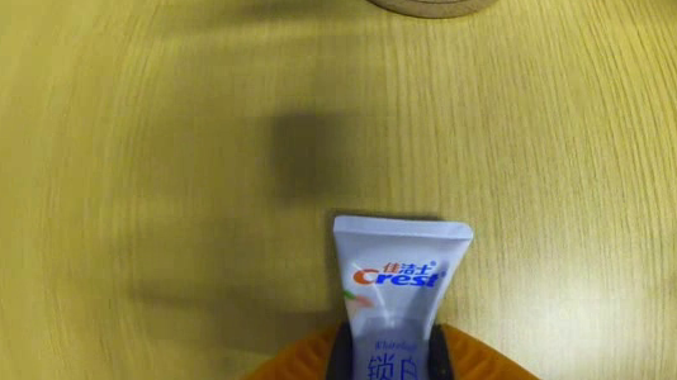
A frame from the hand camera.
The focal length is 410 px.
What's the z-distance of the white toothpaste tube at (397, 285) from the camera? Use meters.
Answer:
roughly 0.136 meters
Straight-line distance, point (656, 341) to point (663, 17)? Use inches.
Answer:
roughly 7.6 inches
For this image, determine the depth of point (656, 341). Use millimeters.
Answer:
roughly 126 millimeters
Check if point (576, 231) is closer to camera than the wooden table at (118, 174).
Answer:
yes
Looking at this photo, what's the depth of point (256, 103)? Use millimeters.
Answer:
roughly 169 millimeters
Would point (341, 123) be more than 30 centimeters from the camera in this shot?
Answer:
no
